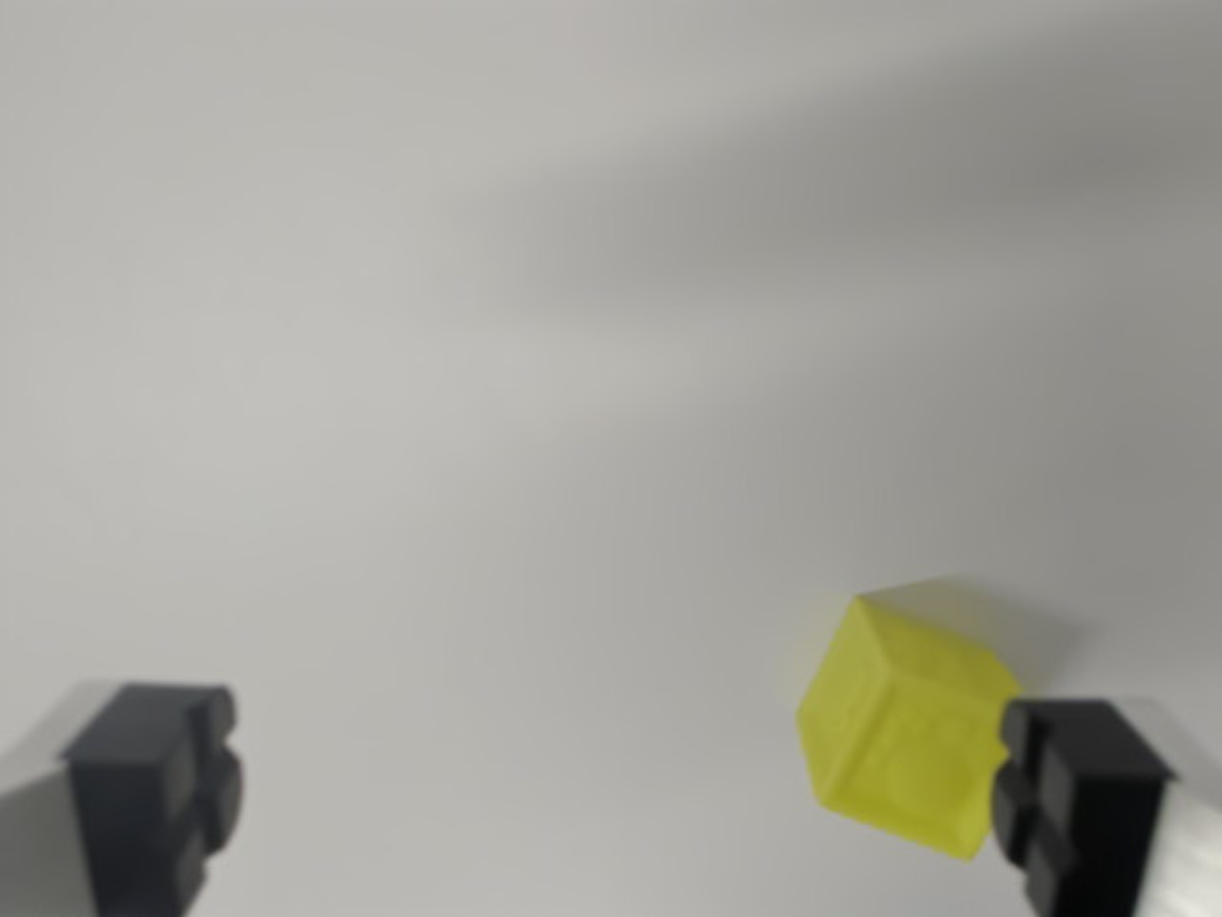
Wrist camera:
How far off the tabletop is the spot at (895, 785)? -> about 5 centimetres
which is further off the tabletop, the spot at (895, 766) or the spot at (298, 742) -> the spot at (895, 766)
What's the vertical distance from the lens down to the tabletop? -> about 33 centimetres
